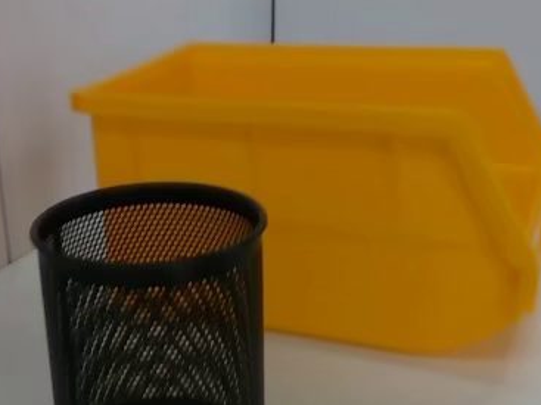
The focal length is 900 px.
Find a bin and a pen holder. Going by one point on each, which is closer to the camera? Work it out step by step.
Bin: at (335, 186), depth ≈ 39.6 cm
Pen holder: at (152, 354), depth ≈ 29.2 cm
Comparison: 29.2 < 39.6
Closer to the camera: pen holder
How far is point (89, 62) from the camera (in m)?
0.594
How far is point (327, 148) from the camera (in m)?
0.388
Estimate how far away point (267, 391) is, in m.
0.401
